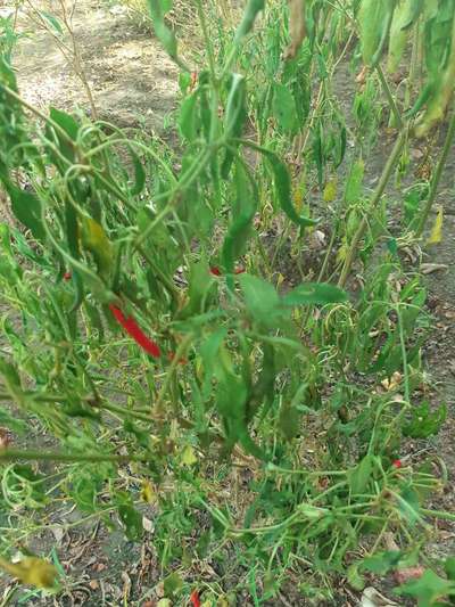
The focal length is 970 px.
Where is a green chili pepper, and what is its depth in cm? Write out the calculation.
Pixel: (281, 185)
Endpoints: (243, 139), (306, 227)
Apparent size = sqrt((306 - 243)^2 + (227 - 139)^2) = 108 px
Actual size ≈ 8.3 cm
Depth = focal length * actual size / apparent size = 970 * 8.3 / 108 = 74.5 cm
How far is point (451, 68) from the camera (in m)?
0.814
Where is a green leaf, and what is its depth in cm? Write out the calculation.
Pixel: (239, 220)
Endpoints: (231, 289), (241, 163)
Apparent size = sqrt((241 - 231)^2 + (289 - 163)^2) = 126 px
Actual size ≈ 10.1 cm
Depth = focal length * actual size / apparent size = 970 * 10.1 / 126 = 77.8 cm
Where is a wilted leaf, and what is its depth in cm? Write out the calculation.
Pixel: (314, 294)
Endpoints: (281, 298), (345, 293)
Apparent size = sqrt((345 - 281)^2 + (298 - 293)^2) = 64 px
Actual size ≈ 4.8 cm
Depth = focal length * actual size / apparent size = 970 * 4.8 / 64 = 72.8 cm
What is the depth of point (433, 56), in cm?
82.8
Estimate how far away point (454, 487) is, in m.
1.292
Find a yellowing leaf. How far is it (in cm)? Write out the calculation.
Pixel: (97, 244)
Endpoints: (84, 216), (108, 272)
Apparent size = sqrt((108 - 84)^2 + (272 - 216)^2) = 61 px
Actual size ≈ 4.7 cm
Depth = focal length * actual size / apparent size = 970 * 4.7 / 61 = 74.7 cm
